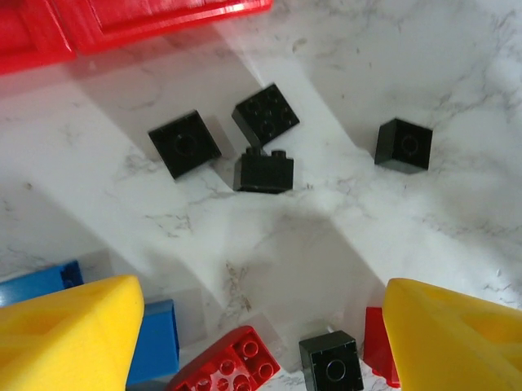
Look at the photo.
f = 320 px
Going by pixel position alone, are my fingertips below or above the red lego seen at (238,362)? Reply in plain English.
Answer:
In the image, the fingertips are above the red lego seen at (238,362).
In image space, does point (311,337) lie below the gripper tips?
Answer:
Yes.
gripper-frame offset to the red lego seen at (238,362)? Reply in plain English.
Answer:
Move 1.4 cm to the left, 10.4 cm down and 4.4 cm forward.
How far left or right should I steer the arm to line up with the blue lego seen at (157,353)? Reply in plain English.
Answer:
I'd say 5.5 cm to the left.
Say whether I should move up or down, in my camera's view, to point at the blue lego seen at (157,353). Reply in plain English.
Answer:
Move down in the image.
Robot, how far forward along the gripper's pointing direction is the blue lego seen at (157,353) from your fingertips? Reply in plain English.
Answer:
3.2 cm forward.
